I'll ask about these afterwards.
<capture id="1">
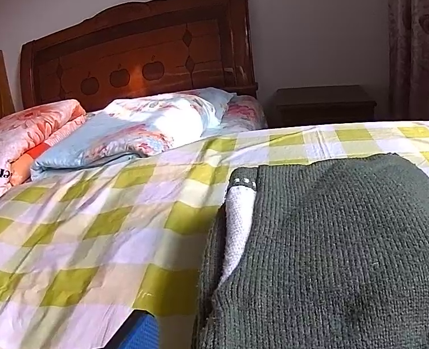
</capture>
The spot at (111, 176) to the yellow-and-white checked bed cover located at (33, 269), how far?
Around 217 millimetres

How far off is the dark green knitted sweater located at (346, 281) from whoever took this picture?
Around 187 millimetres

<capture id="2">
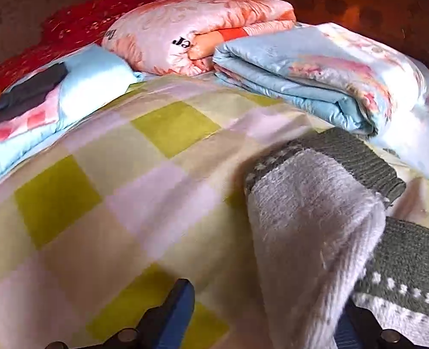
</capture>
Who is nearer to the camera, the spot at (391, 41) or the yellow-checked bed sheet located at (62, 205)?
The yellow-checked bed sheet located at (62, 205)

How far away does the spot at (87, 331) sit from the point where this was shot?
Around 103 millimetres

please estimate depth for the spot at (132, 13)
Around 909 millimetres

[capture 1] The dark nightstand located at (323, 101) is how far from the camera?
Around 1591 millimetres

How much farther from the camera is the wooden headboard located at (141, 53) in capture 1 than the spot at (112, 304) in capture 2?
1754 millimetres

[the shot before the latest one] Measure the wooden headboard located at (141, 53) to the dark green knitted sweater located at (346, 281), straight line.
Around 1905 millimetres

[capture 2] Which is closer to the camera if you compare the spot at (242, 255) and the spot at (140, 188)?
The spot at (242, 255)

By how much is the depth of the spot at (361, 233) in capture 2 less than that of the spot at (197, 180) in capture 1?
384 millimetres

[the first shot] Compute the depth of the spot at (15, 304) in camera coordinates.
Around 313 millimetres

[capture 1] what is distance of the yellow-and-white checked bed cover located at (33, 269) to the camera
Around 365 millimetres

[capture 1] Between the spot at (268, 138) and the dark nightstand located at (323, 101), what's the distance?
Around 1120 millimetres

